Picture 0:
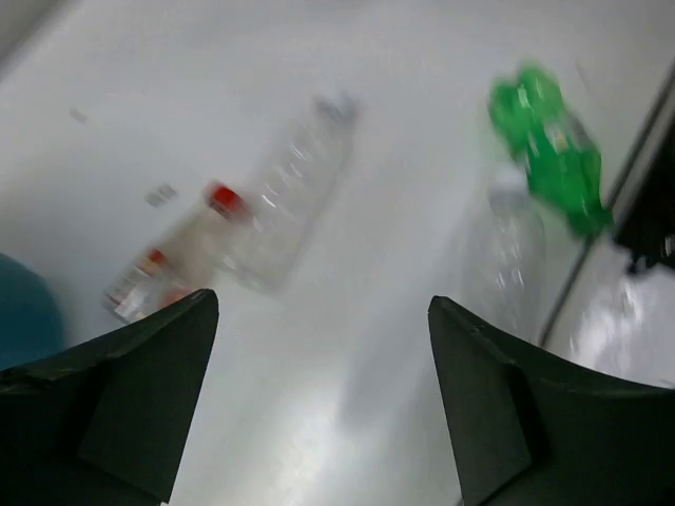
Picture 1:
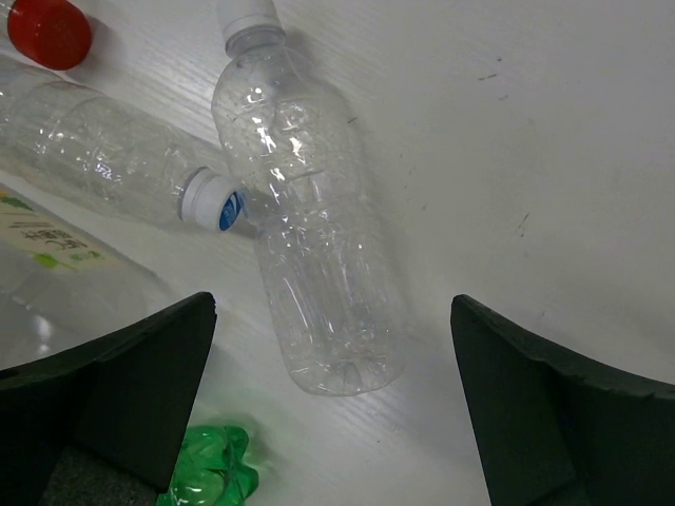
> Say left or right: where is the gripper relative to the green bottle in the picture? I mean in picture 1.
right
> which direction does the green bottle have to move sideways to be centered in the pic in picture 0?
left
